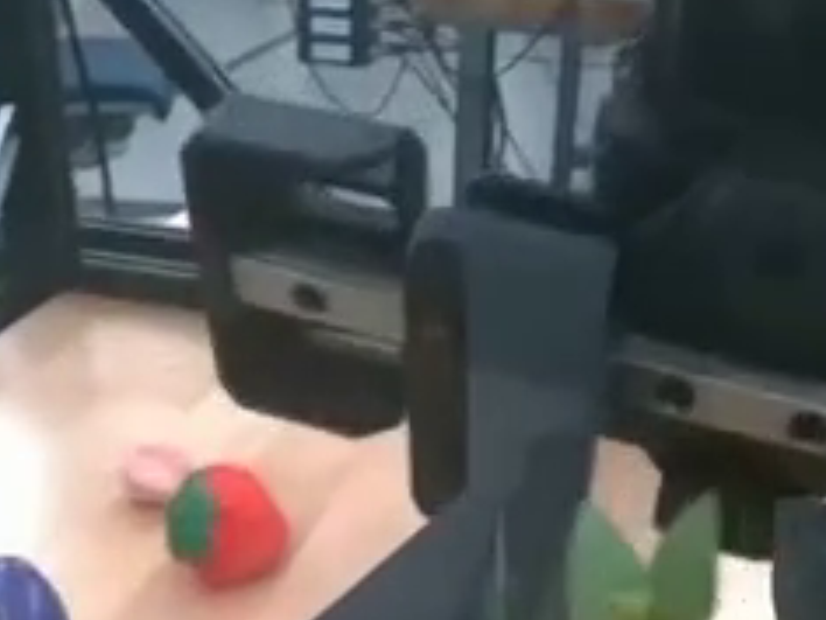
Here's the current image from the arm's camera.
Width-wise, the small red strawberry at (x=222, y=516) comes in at 4.8 centimeters.
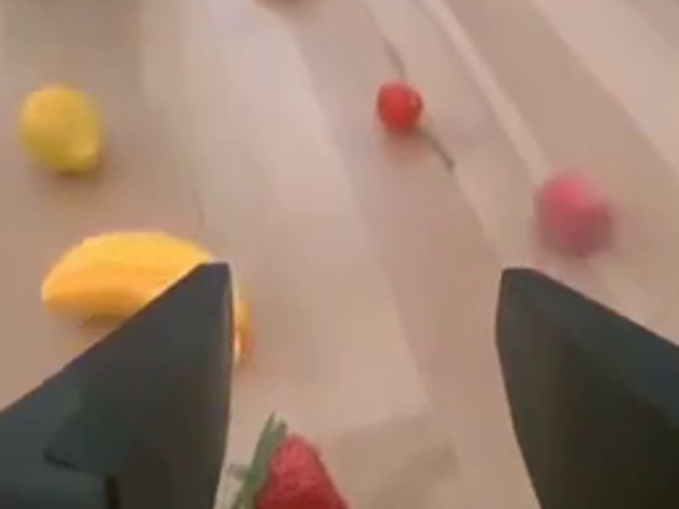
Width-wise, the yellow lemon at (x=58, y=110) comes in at 4.2 centimeters.
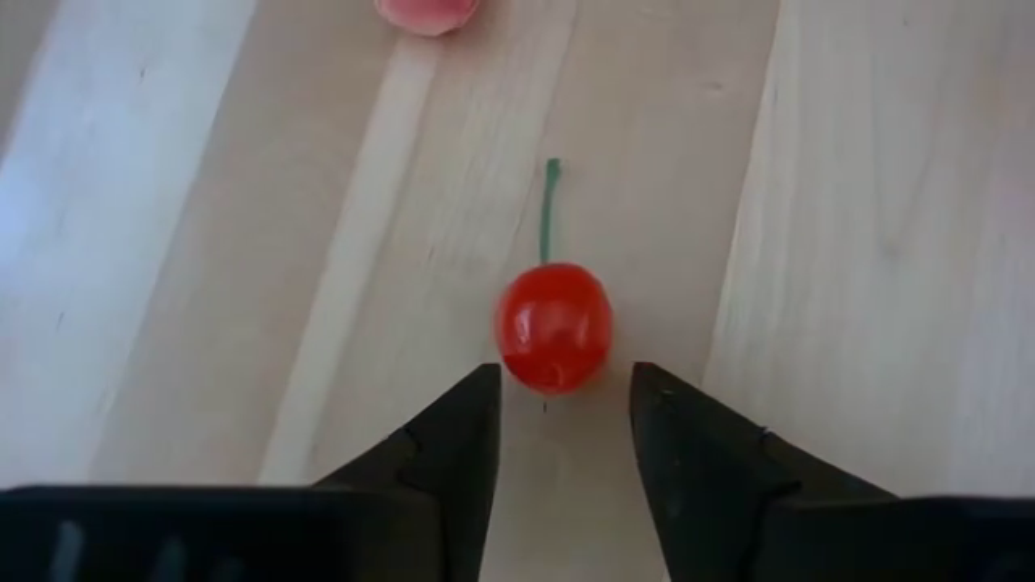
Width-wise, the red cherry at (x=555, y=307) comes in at 2.2 centimeters.
